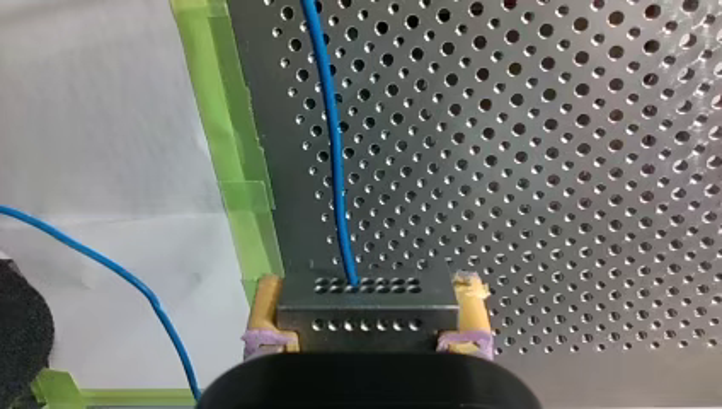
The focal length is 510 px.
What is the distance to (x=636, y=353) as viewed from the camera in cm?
41.0

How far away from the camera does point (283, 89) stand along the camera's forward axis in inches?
14.28

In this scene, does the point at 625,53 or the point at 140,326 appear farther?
the point at 140,326

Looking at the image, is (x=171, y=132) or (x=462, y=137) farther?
(x=171, y=132)

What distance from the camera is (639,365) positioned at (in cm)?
41.5

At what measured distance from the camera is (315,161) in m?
0.384

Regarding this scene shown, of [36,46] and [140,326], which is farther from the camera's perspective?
[140,326]

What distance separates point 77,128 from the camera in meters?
0.415

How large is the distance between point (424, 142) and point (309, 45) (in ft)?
0.340

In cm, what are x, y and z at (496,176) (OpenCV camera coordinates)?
(9.5, -3.0, 36.7)

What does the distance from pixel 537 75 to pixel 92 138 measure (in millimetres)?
342

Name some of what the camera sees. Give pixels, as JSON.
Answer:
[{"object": "connector", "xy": [366, 297]}, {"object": "blue cable", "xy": [334, 154]}]

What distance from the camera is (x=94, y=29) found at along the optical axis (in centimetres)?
37.1

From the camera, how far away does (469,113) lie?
0.349m

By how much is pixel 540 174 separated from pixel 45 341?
503mm

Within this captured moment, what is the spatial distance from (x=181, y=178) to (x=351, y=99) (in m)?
0.158

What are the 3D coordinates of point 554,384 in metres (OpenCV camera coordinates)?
(0.162, 0.140, 0.438)

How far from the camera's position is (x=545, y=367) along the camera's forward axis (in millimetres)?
432
